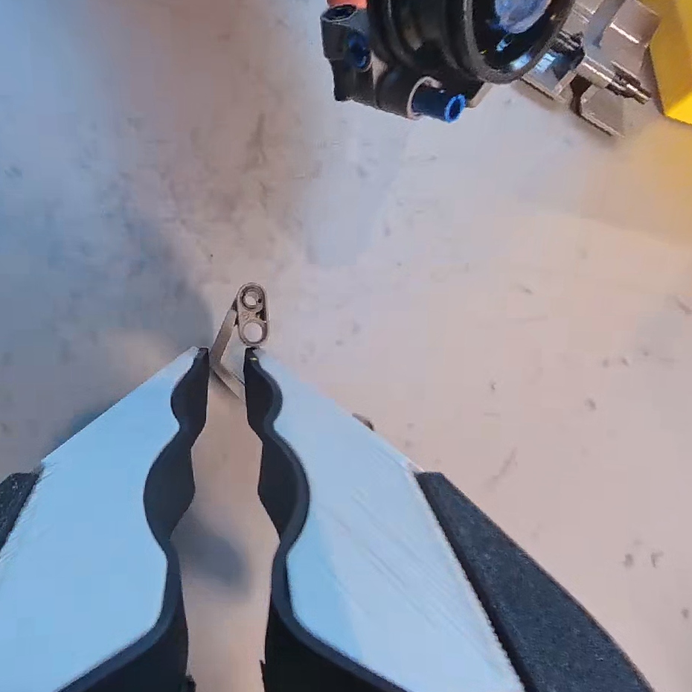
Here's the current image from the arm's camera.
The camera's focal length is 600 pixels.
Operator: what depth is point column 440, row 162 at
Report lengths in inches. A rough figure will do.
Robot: 10 in
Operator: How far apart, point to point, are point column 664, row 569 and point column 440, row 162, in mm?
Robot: 165 mm
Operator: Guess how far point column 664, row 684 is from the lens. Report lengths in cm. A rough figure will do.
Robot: 20 cm
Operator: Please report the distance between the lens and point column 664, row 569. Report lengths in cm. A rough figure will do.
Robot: 22 cm
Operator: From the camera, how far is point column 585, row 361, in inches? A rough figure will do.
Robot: 10 in
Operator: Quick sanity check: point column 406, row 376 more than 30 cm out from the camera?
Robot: no
